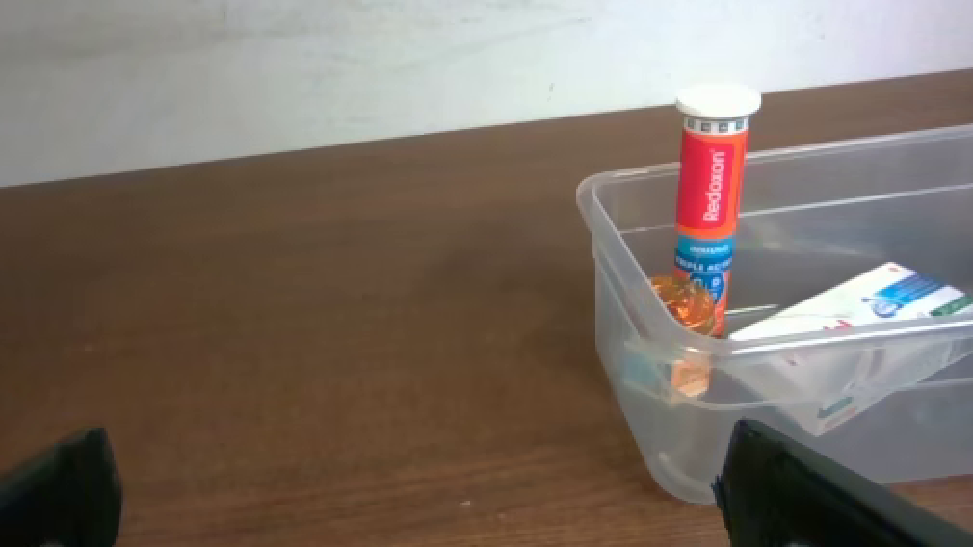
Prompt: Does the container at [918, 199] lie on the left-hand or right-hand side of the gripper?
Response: The answer is right.

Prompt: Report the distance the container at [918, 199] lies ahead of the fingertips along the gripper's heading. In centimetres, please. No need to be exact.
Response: I'd say 23 centimetres.

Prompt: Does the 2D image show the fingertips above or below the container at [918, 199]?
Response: In the 2D image, the fingertips are below the container at [918, 199].

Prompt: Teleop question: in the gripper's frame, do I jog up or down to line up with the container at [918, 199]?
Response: The gripper should go down.

